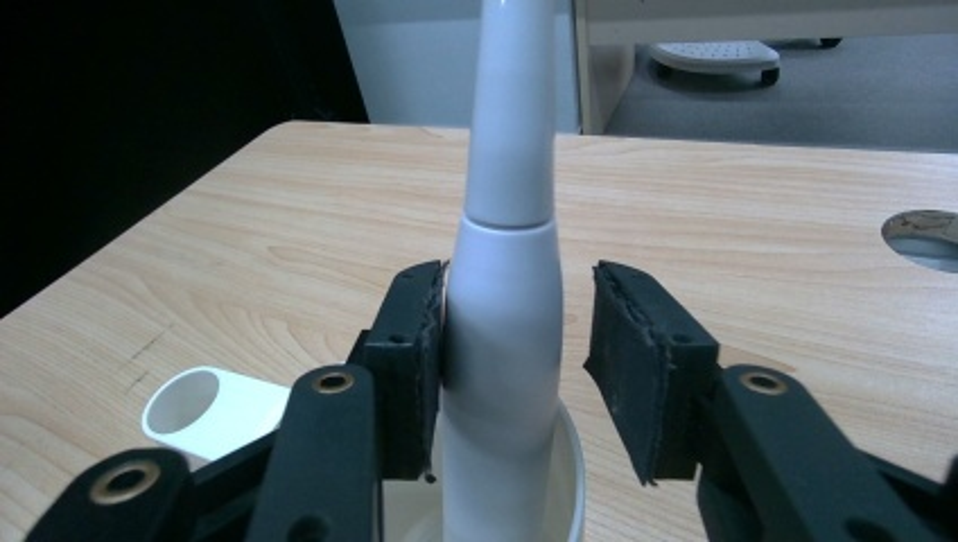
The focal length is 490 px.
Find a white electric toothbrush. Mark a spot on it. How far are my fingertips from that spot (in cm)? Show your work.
Where the fingertips would meet: at (517, 299), depth ≈ 11.2 cm
White electric toothbrush: at (504, 294), depth ≈ 8.2 cm
Forward = object depth - fingertip depth = 8.2 - 11.2 = -3.0 cm
Right of the fingertips ≈ -0.4 cm
Down from the fingertips ≈ -0.3 cm
Total distance = sqrt(forward^2 + right^2 + down^2) = sqrt((-3.0)^2 + (-0.4)^2 + (-0.3)^2) = 3.0 cm
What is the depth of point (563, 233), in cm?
30.4
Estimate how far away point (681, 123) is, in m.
1.47
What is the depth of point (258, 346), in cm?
27.9
